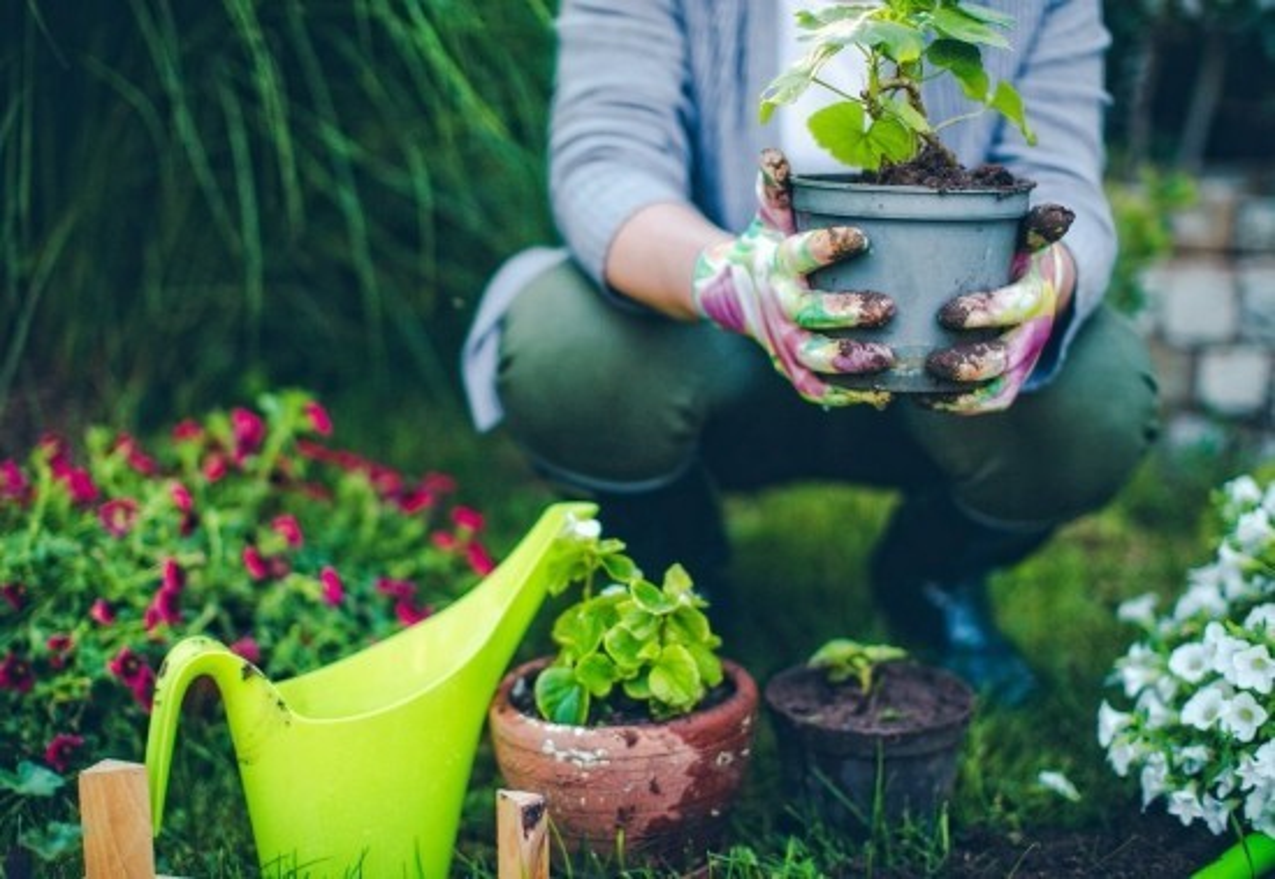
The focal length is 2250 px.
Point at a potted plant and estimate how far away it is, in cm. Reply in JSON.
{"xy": [629, 715], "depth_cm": 164.9}
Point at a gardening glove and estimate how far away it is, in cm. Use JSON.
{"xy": [787, 298], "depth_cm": 155.3}
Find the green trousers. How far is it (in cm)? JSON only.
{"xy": [766, 434], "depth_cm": 196.2}
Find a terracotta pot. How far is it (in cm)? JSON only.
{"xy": [631, 773], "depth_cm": 159.2}
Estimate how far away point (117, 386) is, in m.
2.38
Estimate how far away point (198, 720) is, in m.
1.86
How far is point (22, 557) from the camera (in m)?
1.81
